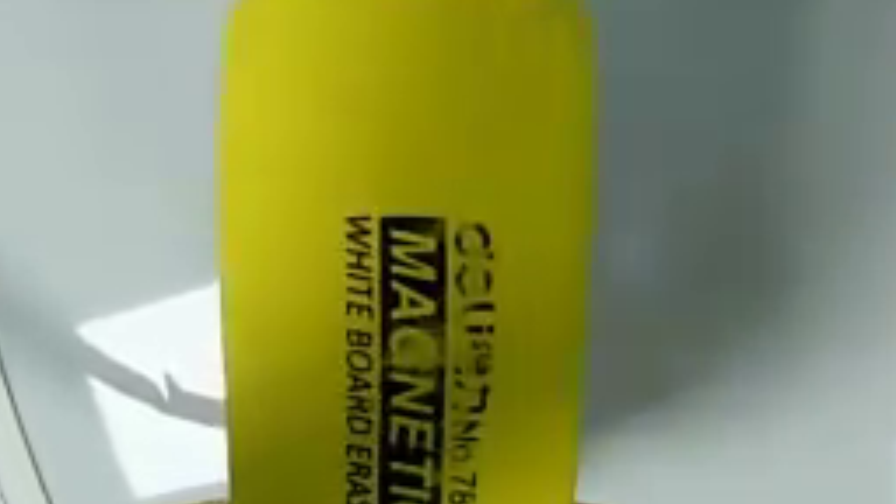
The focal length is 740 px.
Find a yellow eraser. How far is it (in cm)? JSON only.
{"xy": [407, 117], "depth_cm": 8.5}
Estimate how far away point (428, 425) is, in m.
0.085
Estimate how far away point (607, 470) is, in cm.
14.8
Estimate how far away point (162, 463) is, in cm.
14.8
